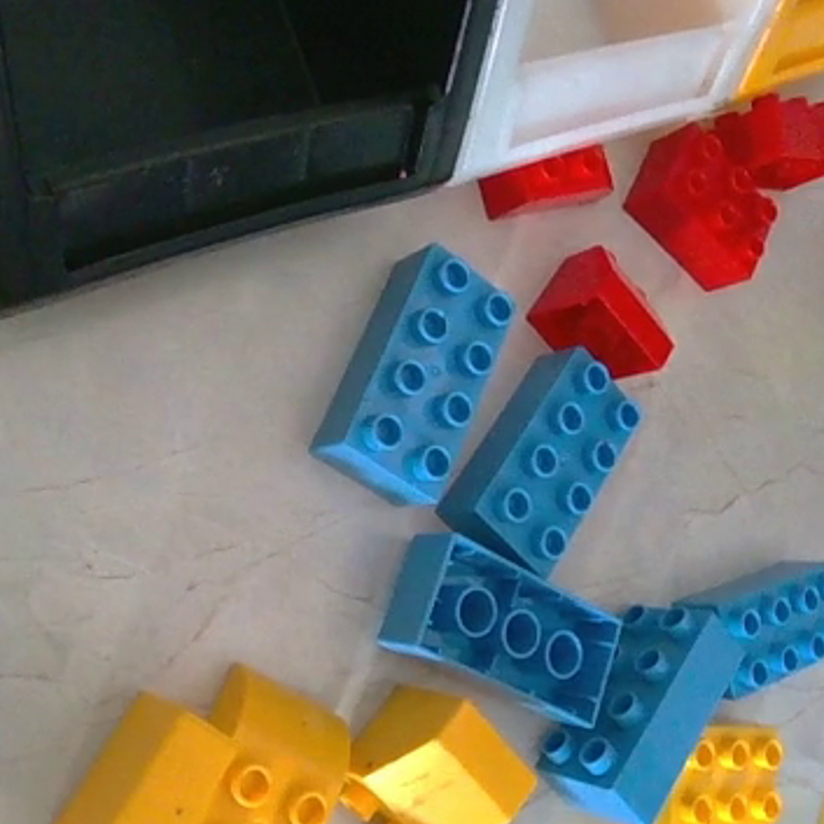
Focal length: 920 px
Someone sees this photo reflected in a mirror. Which half, left or right, should they look at to find the part of the white plastic bin at 638,1? Answer: left
If this photo were flipped horizontally, which side would the white plastic bin at 638,1 be on, right or left? Answer: left
